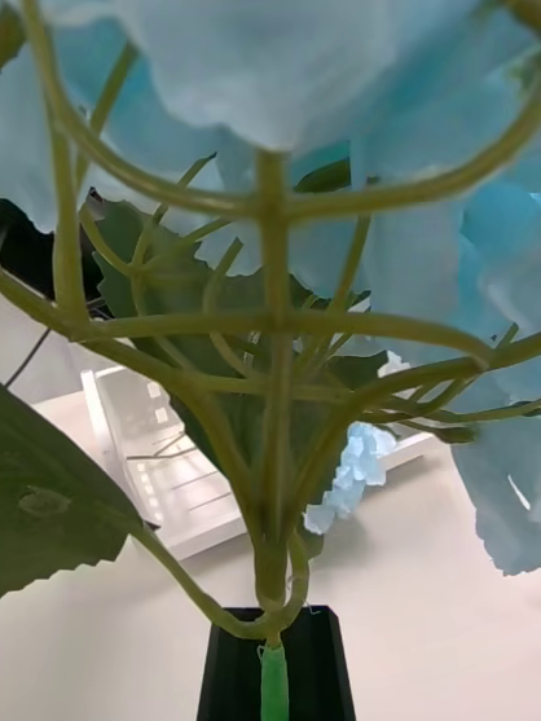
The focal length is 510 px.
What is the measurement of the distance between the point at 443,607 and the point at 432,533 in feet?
0.264

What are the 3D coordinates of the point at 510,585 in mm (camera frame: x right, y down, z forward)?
(202, 190, 423)

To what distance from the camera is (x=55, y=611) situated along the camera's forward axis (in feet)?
1.511

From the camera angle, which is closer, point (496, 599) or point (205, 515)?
point (496, 599)

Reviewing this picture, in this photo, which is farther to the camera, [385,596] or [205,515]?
[205,515]

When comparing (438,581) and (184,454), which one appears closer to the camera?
(438,581)

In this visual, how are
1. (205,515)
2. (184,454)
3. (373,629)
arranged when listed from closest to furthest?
1. (373,629)
2. (205,515)
3. (184,454)

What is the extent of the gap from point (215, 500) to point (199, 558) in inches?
3.11

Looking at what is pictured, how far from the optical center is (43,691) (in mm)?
392

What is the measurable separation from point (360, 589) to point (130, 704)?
20.4cm

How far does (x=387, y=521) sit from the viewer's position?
0.506 m

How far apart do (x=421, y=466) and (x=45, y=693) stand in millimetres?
418

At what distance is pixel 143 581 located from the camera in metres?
0.478

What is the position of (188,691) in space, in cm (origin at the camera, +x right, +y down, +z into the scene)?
(-6.2, 25.2, 37.8)

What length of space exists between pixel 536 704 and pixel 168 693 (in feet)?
0.858

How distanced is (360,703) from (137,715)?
164 mm

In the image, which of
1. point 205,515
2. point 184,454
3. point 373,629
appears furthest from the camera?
point 184,454

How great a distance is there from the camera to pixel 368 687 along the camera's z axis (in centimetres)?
36.3

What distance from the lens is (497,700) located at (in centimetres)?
34.4

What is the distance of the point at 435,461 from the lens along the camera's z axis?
0.579m

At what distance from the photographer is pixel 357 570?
18.02 inches

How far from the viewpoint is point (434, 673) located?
0.366 m

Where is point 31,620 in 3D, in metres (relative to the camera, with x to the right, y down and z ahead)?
(-0.218, 0.238, 0.453)
